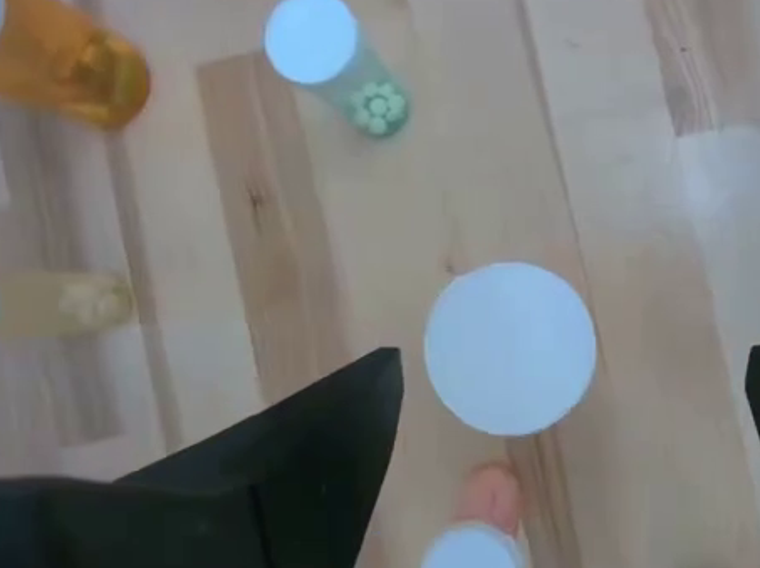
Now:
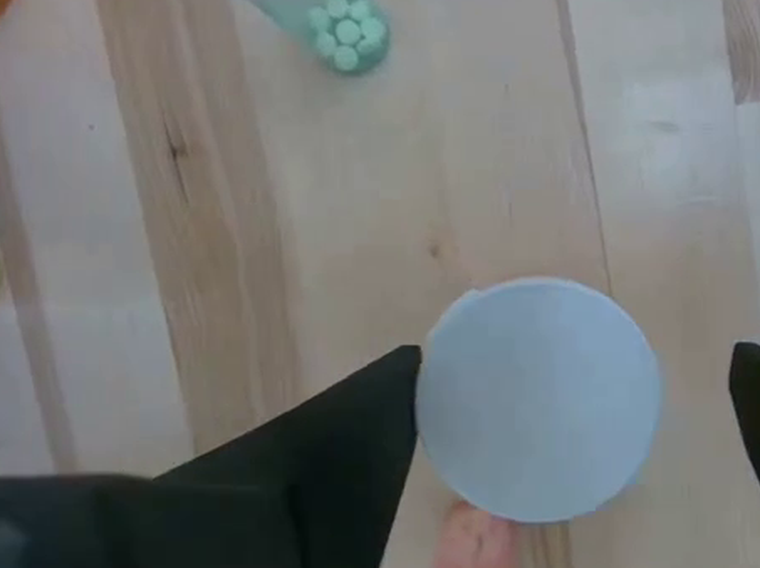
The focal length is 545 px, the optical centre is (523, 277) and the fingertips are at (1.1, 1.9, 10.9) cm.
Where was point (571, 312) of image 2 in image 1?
[528, 289]
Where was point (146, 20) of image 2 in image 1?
[234, 110]
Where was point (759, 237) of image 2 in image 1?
[704, 238]
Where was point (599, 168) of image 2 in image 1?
[573, 192]
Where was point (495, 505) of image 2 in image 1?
[487, 423]
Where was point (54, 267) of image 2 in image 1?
[168, 294]
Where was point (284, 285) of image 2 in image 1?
[335, 296]
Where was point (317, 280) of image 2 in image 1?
[360, 292]
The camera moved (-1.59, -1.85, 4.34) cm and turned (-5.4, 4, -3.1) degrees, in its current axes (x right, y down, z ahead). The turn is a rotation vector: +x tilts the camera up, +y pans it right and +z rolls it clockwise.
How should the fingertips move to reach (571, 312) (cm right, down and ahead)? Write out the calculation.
In image 1: (528, 289)
Lens distortion: small
Without the rotation = (528, 289) rotated by (5.4, -4, 3.1) degrees = (491, 237)
Parallax in x = 491 − 571 = -80 px
Pixels from centre = 491 − 523 = -32 px
Depth = (focal length × move right − pixels from centre × move ahead) / parallax = (545 × (-1.59) − (-32) × 4.34) / (-80) = (-866.55 − (-138.88)) / (-80) = -727.67 / (-80) = 9.1 cm
Right of the camera = (x − centre x) × depth / focal length = (571 − 523) × 9.1 / 545 = 0.8 cm
Down from the camera = (y − centre y) × depth / focal length = (312 − 277) × 9.1 / 545 = 0.6 cm
From the fingertips = (right, down, depth) − fingertips = (0.8, 0.6, 9.1) − (1.1, 1.9, 10.9) = (-0.3, -1.3, -1.8) cm
Would closing now pinch that exact spot? no
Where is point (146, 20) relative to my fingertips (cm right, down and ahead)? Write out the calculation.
In image 1: (234, 110)
Lens distortion: small
Without the rotation = (234, 110) rotated by (5.4, -4, 3.1) degrees = (183, 26)
Parallax in x = 183 − 146 = 37 px
Pixels from centre = 183 − 523 = -340 px
Depth = (focal length × move right − pixels from centre × move ahead) / parallax = (545 × (-1.59) − (-340) × 4.34) / 37 = (-866.55 − (-1475.6)) / 37 = 609.05 / 37 = 16.5 cm
Right of the camera ≈ -11.6 cm
Down from the camera ≈ -8.0 cm
From the fingertips = (right, down, depth) − fingertips = (-11.6, -8.0, 16.5) − (1.1, 1.9, 10.9) = (-12.7, -9.9, 5.6) cm
Would closing now pinch that exact spot? no
